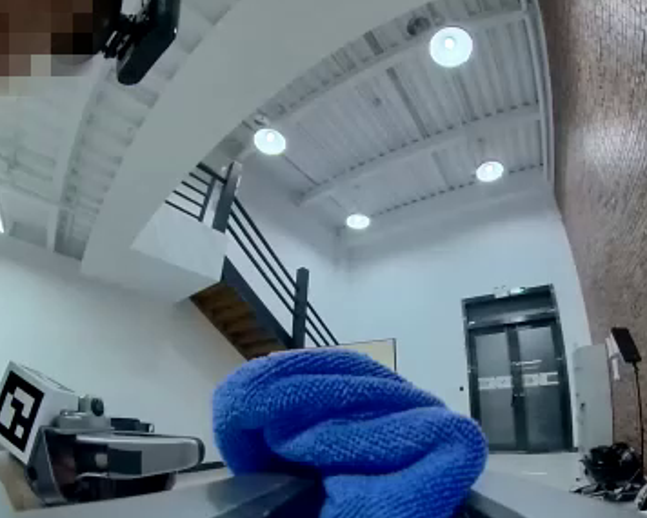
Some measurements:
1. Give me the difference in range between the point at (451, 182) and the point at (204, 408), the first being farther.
Depth difference is 8.0 ft.
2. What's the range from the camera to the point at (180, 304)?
Somewhere near 13.7 ft.
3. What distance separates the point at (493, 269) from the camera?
I'd say 17.0 ft.
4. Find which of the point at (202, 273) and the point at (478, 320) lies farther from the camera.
I think the point at (478, 320).
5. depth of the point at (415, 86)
The camera is 14.7 ft from the point at (415, 86).
